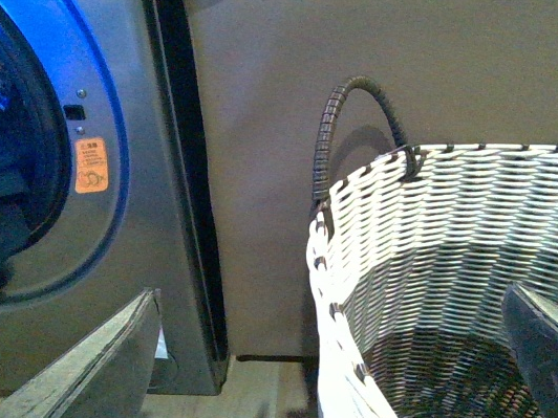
Query: Say the depth of the white wicker basket at pixel [444, 218]. Roughly is fine.
Result: 451 millimeters
Query: I'd like to know which is nearer the camera: the point at [228, 281] or the point at [345, 209].
Result: the point at [345, 209]
Query: Give the depth of the point at [457, 129] relative to the camera. Roughly is fine.
Result: 411 millimeters
Query: distance from camera to the point at [356, 292]? Roughly is fine.
Result: 421 millimeters
